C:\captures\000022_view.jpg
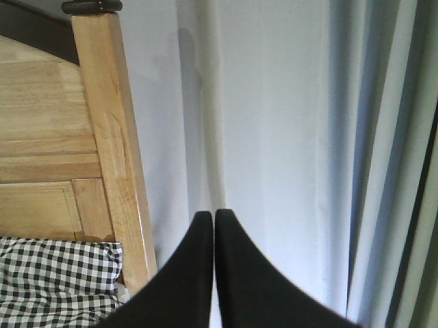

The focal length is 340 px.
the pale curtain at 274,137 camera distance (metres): 0.72
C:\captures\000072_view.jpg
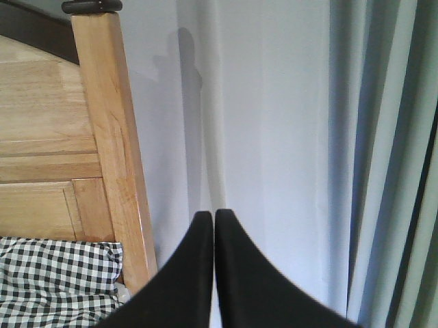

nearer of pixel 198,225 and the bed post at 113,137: pixel 198,225
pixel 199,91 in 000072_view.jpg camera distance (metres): 0.81
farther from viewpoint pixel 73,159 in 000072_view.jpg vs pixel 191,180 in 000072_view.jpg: pixel 191,180 in 000072_view.jpg
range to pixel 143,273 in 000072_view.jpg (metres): 0.71
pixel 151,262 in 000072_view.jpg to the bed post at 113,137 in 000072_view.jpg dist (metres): 0.29
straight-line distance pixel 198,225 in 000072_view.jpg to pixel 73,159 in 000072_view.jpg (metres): 0.62
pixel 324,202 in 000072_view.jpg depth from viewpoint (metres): 0.74
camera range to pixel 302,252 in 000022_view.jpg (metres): 0.77
